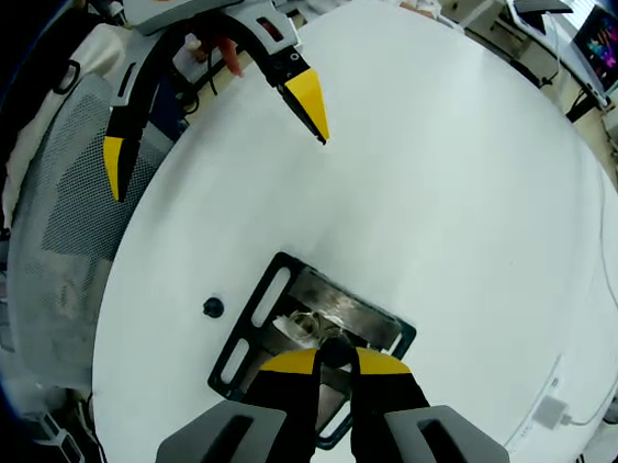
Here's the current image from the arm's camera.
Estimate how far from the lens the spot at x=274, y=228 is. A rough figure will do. roughly 8 in
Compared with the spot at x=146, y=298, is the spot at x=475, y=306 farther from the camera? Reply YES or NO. NO
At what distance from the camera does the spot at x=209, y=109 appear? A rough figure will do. roughly 9 in
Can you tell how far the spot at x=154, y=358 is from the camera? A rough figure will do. roughly 7 in
